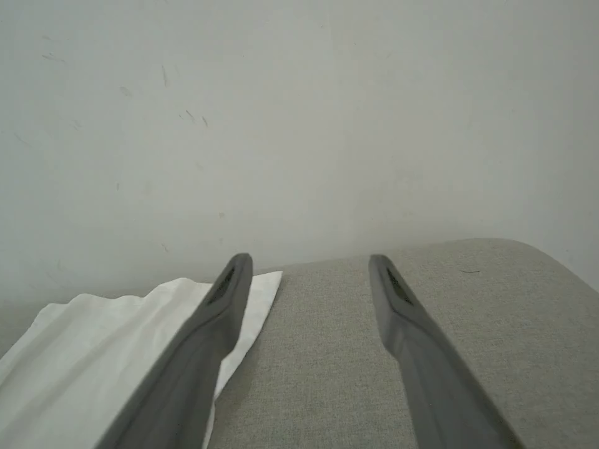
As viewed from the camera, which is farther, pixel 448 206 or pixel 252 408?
pixel 448 206

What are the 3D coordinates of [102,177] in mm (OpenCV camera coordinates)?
(-328, -78, 518)

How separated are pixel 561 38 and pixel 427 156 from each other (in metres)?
0.239

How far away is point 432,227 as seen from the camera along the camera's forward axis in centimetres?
53.8

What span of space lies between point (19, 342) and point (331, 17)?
563 mm

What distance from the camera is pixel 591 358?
9.00 inches

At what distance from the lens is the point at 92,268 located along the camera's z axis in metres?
0.605

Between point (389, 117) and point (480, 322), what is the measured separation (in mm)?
312

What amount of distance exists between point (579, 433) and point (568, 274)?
0.208 metres

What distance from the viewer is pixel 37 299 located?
0.648 metres

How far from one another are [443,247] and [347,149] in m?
0.206

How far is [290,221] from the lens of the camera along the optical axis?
54.3 centimetres

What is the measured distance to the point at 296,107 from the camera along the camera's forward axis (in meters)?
0.457

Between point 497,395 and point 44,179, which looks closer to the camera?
point 497,395

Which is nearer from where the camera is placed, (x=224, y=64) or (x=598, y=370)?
(x=598, y=370)

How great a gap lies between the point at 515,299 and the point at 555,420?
0.129 metres

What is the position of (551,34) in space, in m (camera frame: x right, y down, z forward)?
(0.352, -0.266, 0.398)

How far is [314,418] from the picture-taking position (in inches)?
8.71

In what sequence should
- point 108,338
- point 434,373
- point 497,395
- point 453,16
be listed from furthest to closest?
point 453,16 → point 108,338 → point 497,395 → point 434,373

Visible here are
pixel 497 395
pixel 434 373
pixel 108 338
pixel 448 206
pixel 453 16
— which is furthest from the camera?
pixel 448 206

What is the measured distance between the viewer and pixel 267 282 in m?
0.383

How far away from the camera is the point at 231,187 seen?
51.8cm

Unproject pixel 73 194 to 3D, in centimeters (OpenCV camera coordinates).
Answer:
(-38.9, -5.1, 53.5)
